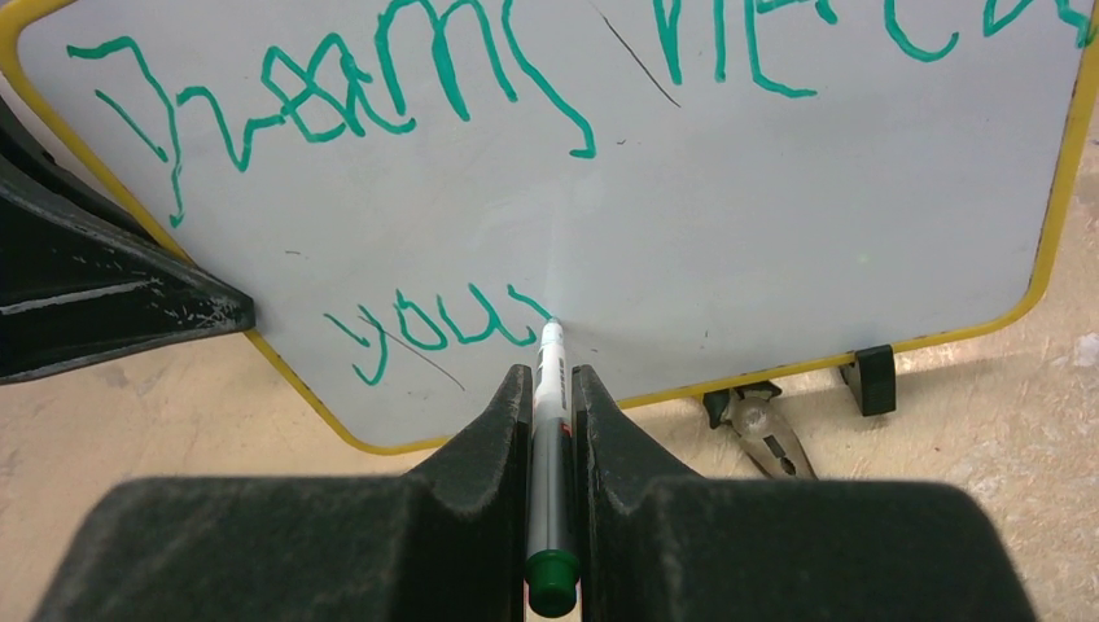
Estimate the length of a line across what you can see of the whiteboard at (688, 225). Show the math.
True span: about 30.9 cm
Edge pixels: (148, 225), (1059, 225)
Span in the image = 1059 - 148 = 911 px
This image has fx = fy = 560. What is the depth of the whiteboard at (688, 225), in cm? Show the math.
Distance = focal length * true span / span in the image = 560 * 30.9 / 911 = 19.0 cm
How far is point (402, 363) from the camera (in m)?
0.23
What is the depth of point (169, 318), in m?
0.20
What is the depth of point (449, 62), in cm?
15.9
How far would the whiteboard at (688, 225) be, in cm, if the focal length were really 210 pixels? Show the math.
Distance = focal length * true span / span in the image = 210 * 30.9 / 911 = 7.1 cm
